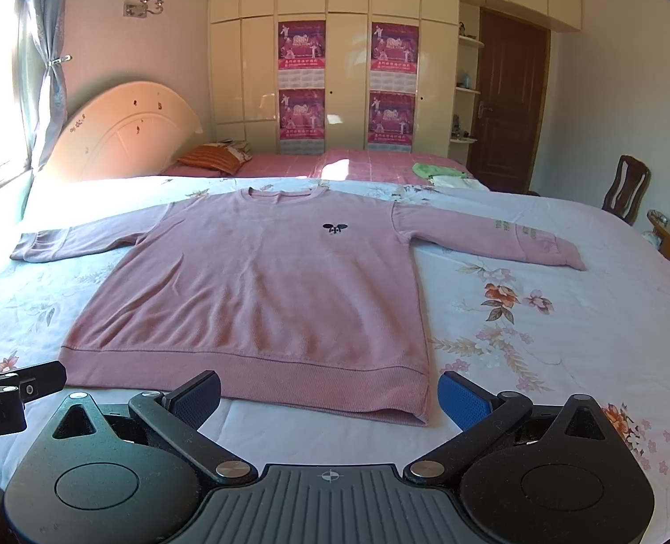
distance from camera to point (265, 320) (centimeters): 35.7
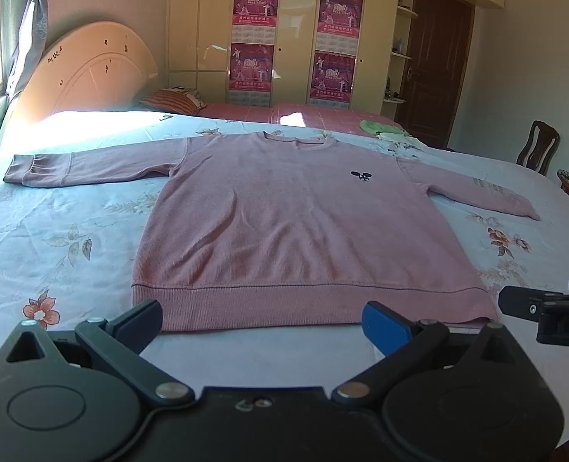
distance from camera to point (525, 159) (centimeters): 213.1
